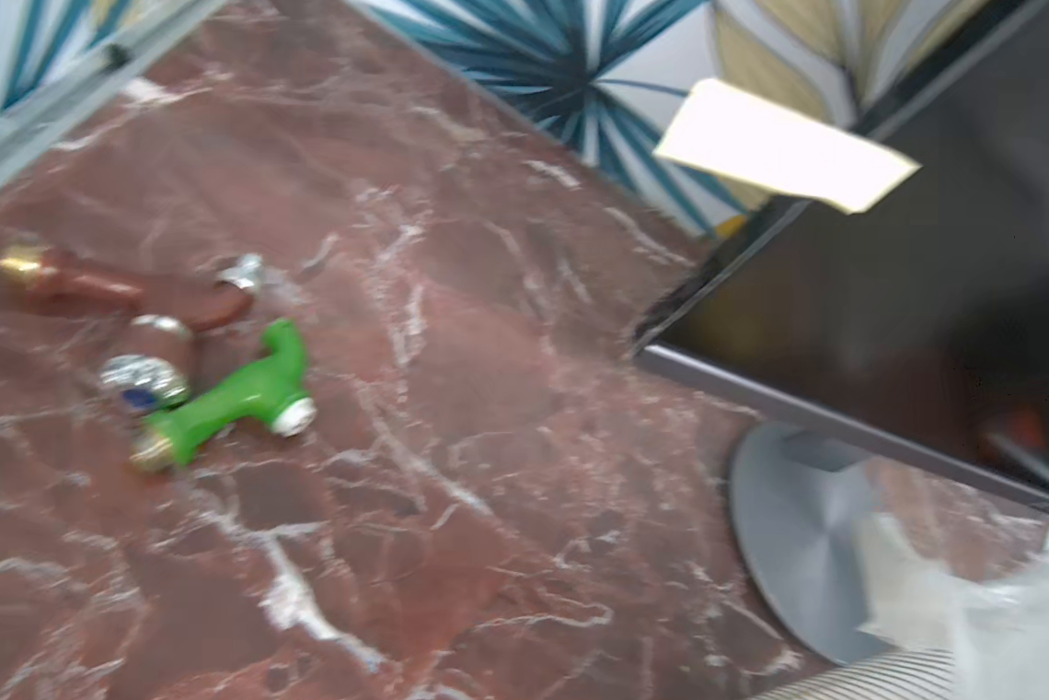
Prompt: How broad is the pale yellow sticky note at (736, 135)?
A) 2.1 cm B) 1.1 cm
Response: A

